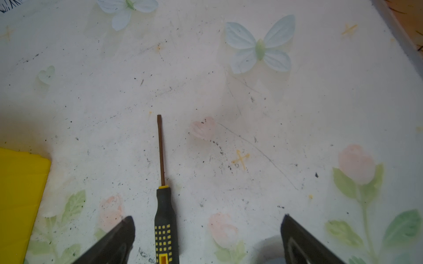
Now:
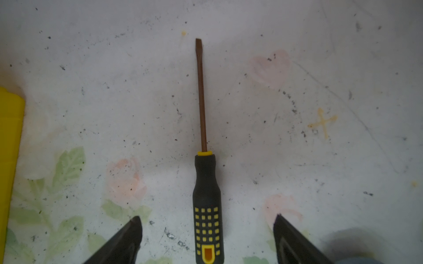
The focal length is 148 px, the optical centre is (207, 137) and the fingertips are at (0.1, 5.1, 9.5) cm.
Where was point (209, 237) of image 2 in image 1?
[164, 248]
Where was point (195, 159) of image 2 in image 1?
[156, 191]
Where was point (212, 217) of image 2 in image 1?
[165, 232]
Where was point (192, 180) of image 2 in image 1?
[157, 207]
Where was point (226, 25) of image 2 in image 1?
[175, 105]
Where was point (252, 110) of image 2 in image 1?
[195, 155]
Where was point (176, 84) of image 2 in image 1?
[146, 142]
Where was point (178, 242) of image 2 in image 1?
[148, 259]
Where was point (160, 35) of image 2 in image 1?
[136, 114]
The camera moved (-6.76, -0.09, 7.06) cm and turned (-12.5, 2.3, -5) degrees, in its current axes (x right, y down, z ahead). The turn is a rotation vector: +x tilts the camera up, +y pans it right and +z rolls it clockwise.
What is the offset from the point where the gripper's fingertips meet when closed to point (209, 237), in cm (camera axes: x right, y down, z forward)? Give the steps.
Same point in image 1: (164, 248)
Lens distortion: small
Without the rotation = (164, 248) rotated by (12.5, -2.3, 5) degrees = (156, 201)
Shift in x = 156 − 209 = -53 px
Pixels from centre = 156 − 207 = -51 px
Depth = (focal length × move right − pixels from centre × move ahead) / shift = (148 × (-6.76) − (-51) × 7.06) / (-53) = (-1000.48 − (-360.06)) / (-53) = -640.42 / (-53) = 12.1 cm
Right of the camera ≈ 0.1 cm
Down from the camera ≈ 7.7 cm
Offset = (right, down, depth) − fingertips = (0.1, 7.7, 12.1) − (0.1, 5.1, 9.5) = (0.0, 2.6, 2.6) cm
Between the fingers? no
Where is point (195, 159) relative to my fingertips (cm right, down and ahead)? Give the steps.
Same point in image 1: (156, 191)
Lens distortion: small
Without the rotation = (156, 191) rotated by (12.5, -2.3, 5) degrees = (149, 153)
Shift in x = 149 − 195 = -46 px
Pixels from centre = 149 − 207 = -58 px
Depth = (focal length × move right − pixels from centre × move ahead) / shift = (148 × (-6.76) − (-58) × 7.06) / (-46) = (-1000.48 − (-409.48)) / (-46) = -591 / (-46) = 12.8 cm
Right of the camera = (x − centre x) × depth / focal length = (195 − 207) × 12.8 / 148 = -1.0 cm
Down from the camera = (y − centre y) × depth / focal length = (159 − 137) × 12.8 / 148 = 1.9 cm
Offset = (right, down, depth) − fingertips = (-1.0, 1.9, 12.8) − (0.1, 5.1, 9.5) = (-1.1, -3.2, 3.3) cm
Between the fingers? no
